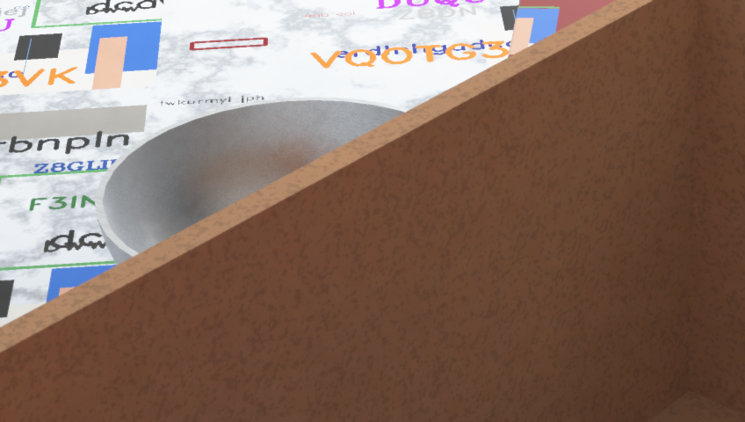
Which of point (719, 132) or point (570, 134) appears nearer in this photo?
point (570, 134)

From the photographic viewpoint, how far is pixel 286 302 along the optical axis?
2.131ft

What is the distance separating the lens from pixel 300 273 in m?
0.650

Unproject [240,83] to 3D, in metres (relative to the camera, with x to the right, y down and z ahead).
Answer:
(-0.064, -0.061, 1.092)

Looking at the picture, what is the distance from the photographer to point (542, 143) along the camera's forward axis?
2.361ft

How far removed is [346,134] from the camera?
939mm

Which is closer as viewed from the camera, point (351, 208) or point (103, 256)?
point (351, 208)

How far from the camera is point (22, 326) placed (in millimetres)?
582

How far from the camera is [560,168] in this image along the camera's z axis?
28.78 inches

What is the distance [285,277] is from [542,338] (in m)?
0.137

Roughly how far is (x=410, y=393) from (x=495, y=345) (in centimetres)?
4.1

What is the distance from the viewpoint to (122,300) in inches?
23.58

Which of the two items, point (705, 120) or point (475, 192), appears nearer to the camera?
point (475, 192)

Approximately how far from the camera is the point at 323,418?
0.679 meters

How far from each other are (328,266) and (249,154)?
287mm

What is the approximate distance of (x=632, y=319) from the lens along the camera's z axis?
793 mm

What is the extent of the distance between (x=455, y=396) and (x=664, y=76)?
0.131 m

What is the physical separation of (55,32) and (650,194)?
46.7 cm

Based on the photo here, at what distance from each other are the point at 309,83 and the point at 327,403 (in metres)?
0.427

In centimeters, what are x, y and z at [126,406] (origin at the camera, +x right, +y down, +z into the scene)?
(-6.7, 5.3, 61.3)

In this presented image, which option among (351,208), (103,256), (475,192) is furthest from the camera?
(103,256)

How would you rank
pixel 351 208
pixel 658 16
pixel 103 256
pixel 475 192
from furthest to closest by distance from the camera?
pixel 103 256
pixel 658 16
pixel 475 192
pixel 351 208

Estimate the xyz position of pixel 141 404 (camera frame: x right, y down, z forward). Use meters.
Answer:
(-0.063, 0.053, 0.617)
